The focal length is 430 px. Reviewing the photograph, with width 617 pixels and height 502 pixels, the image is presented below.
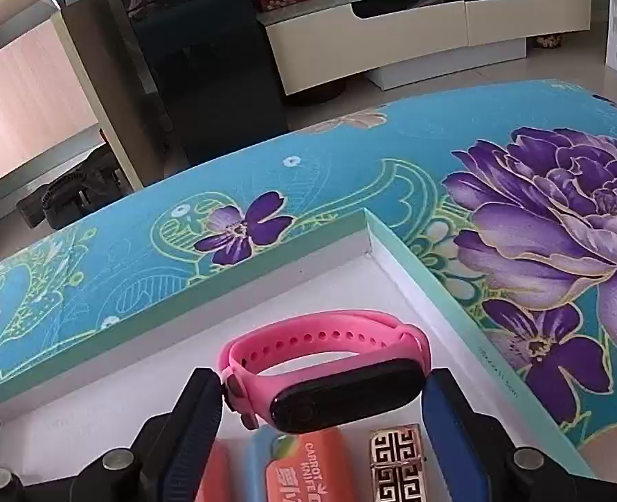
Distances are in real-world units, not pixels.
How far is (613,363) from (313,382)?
149 millimetres

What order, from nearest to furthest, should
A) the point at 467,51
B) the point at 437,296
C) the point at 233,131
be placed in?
the point at 437,296 → the point at 233,131 → the point at 467,51

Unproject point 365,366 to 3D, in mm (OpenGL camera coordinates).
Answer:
(15, -31, -109)

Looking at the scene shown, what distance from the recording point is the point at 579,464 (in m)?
0.109

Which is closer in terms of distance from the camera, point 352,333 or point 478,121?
point 352,333

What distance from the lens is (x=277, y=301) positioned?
233mm

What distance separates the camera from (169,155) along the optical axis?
133.8 centimetres

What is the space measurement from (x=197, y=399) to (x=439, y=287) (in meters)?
0.120

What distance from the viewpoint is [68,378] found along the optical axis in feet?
0.710

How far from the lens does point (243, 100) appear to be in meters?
1.163

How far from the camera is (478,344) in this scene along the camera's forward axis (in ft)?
0.527

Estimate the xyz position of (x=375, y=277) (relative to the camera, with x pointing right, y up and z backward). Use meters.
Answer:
(0.037, -0.014, -0.230)

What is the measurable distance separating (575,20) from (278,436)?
184.5cm

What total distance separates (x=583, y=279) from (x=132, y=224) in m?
0.313

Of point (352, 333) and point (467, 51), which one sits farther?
point (467, 51)

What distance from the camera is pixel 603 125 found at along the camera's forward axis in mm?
279

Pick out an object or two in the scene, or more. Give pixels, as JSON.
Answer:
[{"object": "pink smart band", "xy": [327, 367]}]

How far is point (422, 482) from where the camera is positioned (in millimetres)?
132
